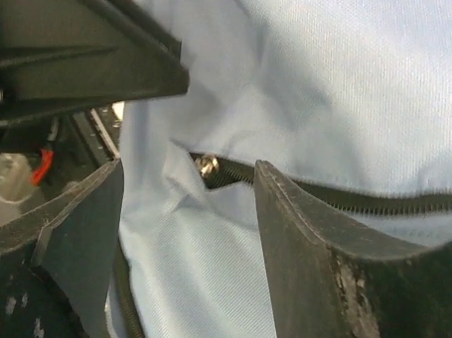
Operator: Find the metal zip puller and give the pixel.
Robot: 207,168
